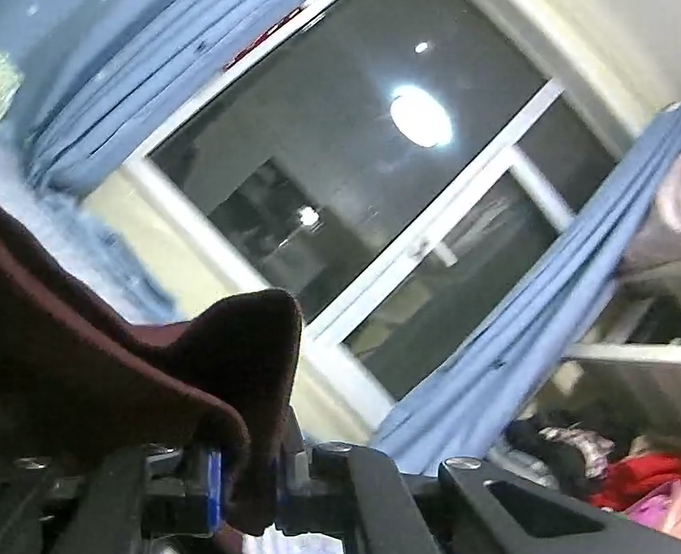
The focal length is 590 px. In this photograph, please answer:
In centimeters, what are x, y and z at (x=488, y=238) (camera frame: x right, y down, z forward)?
(52.7, -13.3, 205.0)

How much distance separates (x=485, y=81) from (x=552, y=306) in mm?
935

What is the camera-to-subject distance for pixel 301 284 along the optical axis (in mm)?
1937

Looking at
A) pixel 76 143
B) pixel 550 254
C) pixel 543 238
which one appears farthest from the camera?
pixel 543 238

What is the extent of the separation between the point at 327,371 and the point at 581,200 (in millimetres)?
1186

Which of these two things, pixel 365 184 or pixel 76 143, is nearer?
pixel 76 143

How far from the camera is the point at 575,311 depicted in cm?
172.3

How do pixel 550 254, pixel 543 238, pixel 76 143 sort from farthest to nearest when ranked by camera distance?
pixel 543 238, pixel 550 254, pixel 76 143

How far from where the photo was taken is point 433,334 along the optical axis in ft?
6.467

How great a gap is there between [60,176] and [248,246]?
650 millimetres

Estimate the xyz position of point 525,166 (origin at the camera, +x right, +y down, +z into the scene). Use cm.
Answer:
(68.6, -40.1, 208.1)

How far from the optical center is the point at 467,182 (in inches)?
80.31

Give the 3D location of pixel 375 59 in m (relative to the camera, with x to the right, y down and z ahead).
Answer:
(0.146, -0.795, 2.085)

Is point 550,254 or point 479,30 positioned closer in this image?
point 550,254

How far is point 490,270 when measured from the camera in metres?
2.038

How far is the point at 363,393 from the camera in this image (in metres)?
1.838

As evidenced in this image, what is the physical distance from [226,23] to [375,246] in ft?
2.864

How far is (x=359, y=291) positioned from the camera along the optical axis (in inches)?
76.06

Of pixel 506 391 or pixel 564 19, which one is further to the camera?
pixel 564 19

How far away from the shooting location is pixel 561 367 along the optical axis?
75.16 inches

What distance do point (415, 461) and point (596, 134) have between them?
152.7cm

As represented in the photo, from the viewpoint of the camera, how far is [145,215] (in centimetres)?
173.6

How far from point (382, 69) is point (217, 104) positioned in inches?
24.29
